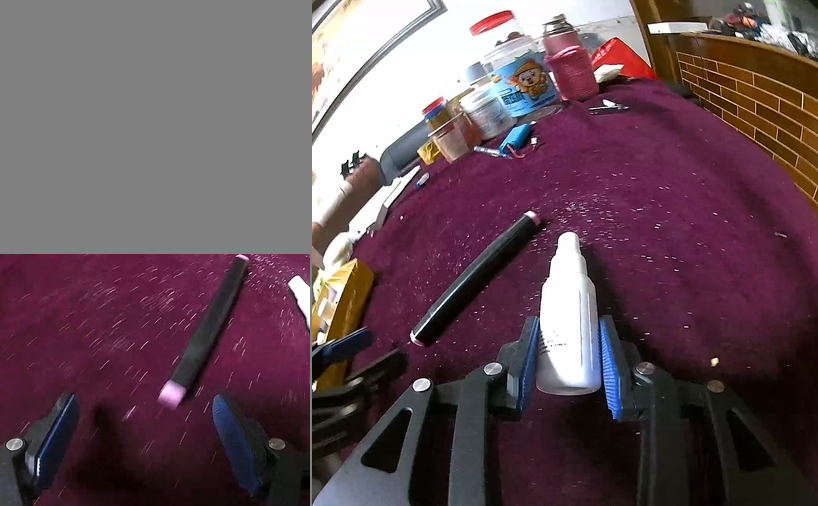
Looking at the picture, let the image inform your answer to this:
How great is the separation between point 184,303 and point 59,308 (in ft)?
0.32

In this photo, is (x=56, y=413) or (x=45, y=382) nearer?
(x=56, y=413)

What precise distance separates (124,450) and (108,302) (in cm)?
10.8

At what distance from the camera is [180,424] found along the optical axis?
0.14 meters

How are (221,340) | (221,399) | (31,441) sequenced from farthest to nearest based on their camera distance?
(221,340) → (221,399) → (31,441)

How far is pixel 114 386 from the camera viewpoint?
14.6cm

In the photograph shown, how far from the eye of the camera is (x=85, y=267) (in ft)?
0.61

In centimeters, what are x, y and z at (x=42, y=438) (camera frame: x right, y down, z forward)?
(-4.1, 2.3, 8.1)

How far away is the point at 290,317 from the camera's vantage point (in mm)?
172

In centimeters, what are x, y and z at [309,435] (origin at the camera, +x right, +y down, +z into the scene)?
(10.3, 4.2, 13.5)

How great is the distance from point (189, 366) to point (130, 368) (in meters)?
0.04

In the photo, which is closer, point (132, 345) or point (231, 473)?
point (231, 473)

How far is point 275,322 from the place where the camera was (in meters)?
0.17

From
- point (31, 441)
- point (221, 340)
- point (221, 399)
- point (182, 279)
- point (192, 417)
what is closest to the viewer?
point (31, 441)

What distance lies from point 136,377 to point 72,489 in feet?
0.26

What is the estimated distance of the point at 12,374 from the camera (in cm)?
14.5

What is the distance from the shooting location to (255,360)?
0.16 metres

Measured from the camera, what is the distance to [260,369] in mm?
153

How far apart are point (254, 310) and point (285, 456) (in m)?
0.13

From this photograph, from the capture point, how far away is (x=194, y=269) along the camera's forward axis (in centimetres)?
18.9

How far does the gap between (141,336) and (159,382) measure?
0.118 ft

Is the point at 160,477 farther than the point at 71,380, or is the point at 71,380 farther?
the point at 71,380

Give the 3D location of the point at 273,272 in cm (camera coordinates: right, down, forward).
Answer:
(11.6, -9.8, 19.4)
